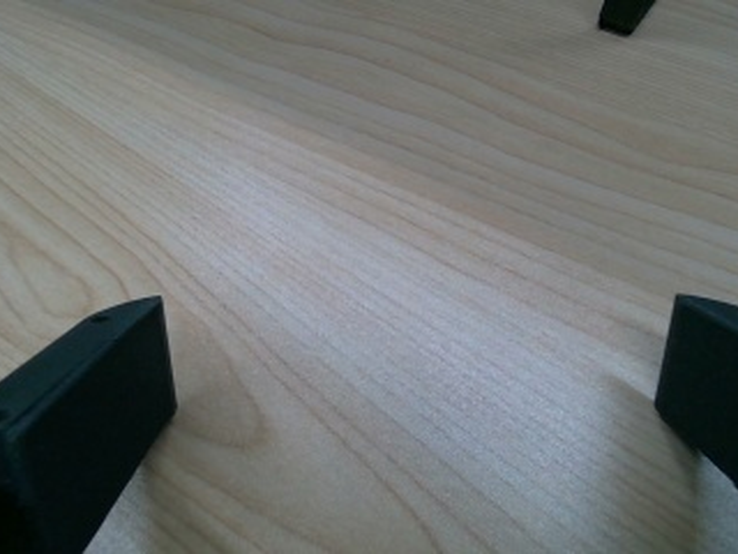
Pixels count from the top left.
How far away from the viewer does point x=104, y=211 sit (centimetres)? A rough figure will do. That's 16 centimetres.
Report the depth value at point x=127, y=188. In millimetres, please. Roughly 167 millimetres from the viewpoint.
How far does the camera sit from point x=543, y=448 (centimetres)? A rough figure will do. The camera is 12 centimetres from point x=543, y=448.
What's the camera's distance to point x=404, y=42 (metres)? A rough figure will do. Close to 0.23 metres.
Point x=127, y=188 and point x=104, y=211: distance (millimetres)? Around 11 millimetres, point to point.
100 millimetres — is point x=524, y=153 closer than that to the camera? No.
